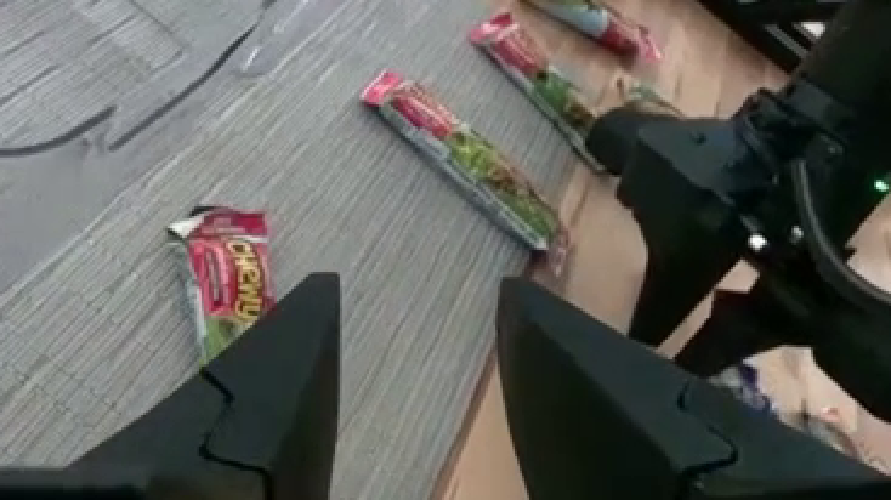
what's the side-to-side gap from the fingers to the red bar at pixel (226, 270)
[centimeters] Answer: Left: 6.2 cm.
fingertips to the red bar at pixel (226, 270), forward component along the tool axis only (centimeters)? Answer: 17.5 cm.
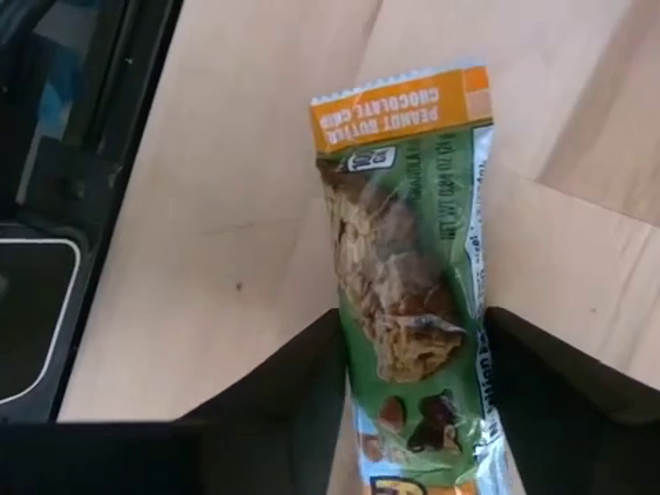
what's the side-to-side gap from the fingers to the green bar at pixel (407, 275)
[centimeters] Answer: Left: 0.4 cm.
